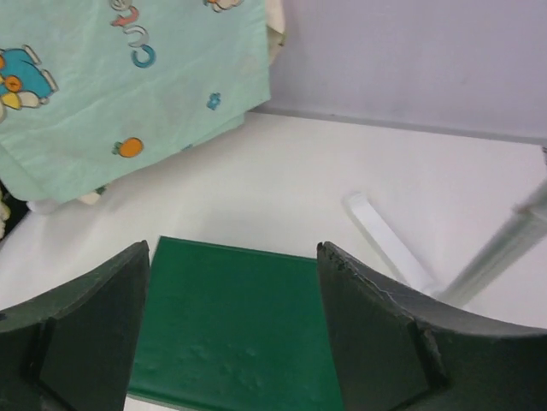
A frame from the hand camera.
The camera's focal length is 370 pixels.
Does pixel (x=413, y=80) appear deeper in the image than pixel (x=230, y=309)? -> yes
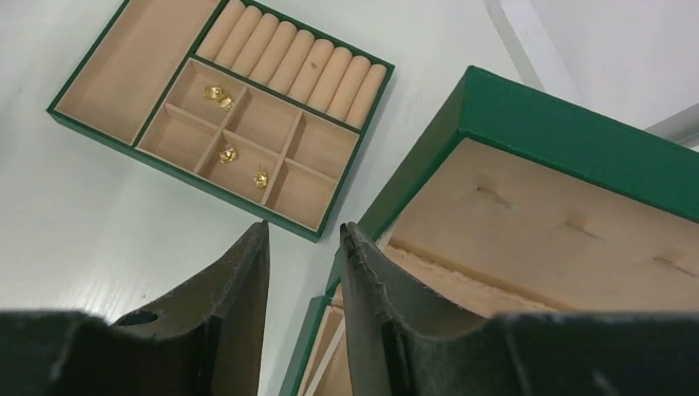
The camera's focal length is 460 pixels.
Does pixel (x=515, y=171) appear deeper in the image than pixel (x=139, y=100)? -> no
